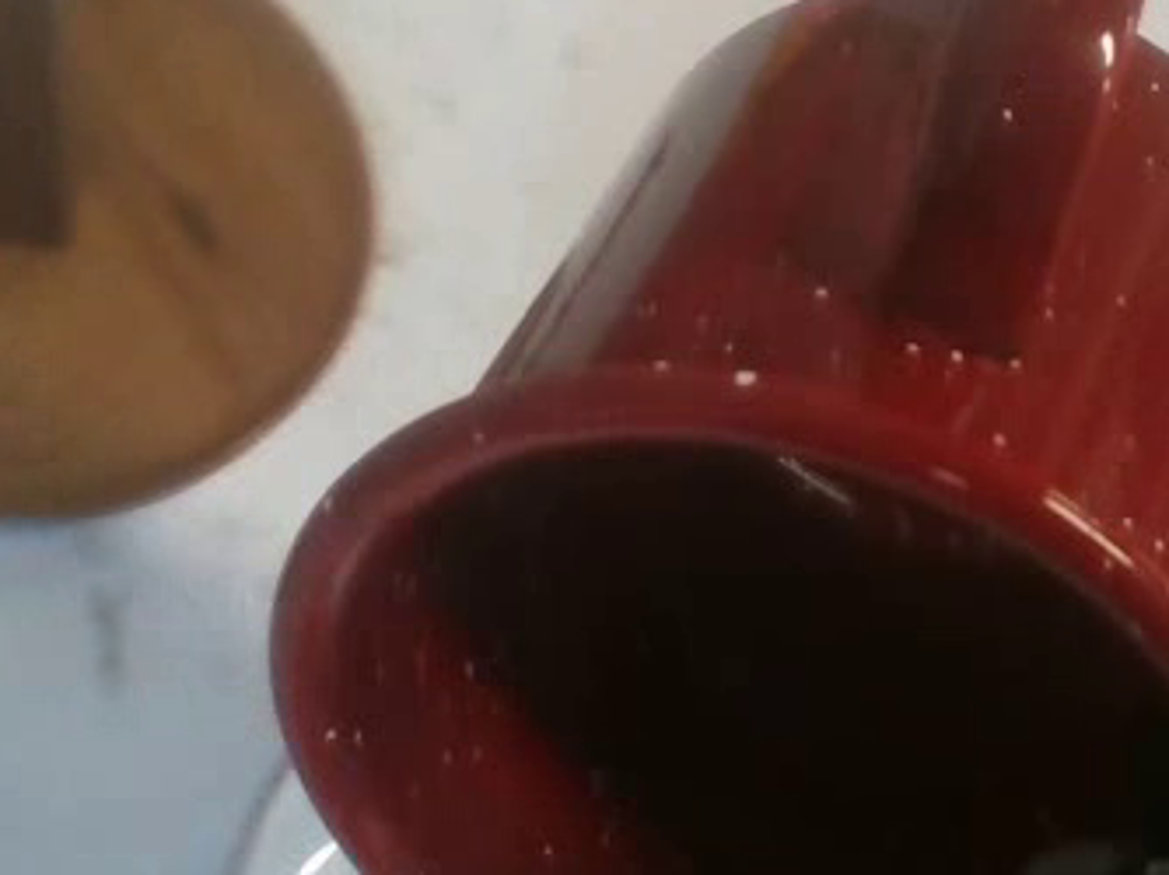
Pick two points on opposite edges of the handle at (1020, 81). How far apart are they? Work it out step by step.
Physical span: about 1.3 cm
Edge pixels: (945, 56), (1108, 111)
Span in pixels = sqrt((1108 - 945)^2 + (111 - 56)^2) = 172 px
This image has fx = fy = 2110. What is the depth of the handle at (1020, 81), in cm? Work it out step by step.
Depth = focal length * physical span / span in pixels = 2110 * 1.3 / 172 = 15.9 cm
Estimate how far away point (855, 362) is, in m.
0.155
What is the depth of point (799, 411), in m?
0.150
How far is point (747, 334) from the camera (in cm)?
15.9
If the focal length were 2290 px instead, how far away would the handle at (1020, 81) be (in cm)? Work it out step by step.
Depth = focal length * physical span / span in pixels = 2290 * 1.3 / 172 = 17.3 cm
